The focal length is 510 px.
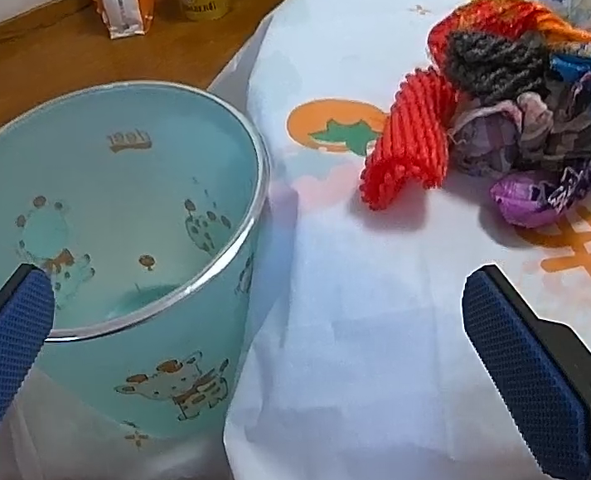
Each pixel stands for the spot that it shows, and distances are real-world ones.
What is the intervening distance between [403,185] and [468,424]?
115 millimetres

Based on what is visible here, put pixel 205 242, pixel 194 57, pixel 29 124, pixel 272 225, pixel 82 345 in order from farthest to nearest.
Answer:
1. pixel 194 57
2. pixel 205 242
3. pixel 29 124
4. pixel 272 225
5. pixel 82 345

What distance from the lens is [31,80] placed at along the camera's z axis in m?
1.47

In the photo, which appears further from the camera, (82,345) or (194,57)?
(194,57)

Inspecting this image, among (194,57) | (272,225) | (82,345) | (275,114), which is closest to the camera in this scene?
(82,345)

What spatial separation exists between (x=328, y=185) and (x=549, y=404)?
0.20 m

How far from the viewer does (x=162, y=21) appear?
165.9cm

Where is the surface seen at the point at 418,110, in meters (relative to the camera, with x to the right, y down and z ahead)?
(0.064, -0.065, 0.253)

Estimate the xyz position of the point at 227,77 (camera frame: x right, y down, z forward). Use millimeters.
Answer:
(-76, -180, 548)

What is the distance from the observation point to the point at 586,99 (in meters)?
0.20

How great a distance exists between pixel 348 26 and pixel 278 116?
0.431ft

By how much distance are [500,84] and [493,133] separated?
0.03 metres

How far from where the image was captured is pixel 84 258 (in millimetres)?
442

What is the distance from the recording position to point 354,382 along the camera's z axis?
0.721 ft

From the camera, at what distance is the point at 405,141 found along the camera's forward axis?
0.23 meters

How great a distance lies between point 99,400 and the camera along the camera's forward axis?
31.2 cm

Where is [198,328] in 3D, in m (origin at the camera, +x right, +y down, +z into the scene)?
(-0.051, 0.049, 0.273)

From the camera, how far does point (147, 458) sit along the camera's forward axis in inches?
15.49

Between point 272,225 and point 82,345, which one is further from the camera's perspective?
point 272,225

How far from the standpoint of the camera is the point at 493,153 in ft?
0.83

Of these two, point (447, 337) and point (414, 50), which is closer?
point (447, 337)

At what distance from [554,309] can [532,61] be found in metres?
0.12

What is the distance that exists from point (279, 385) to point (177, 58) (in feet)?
4.77
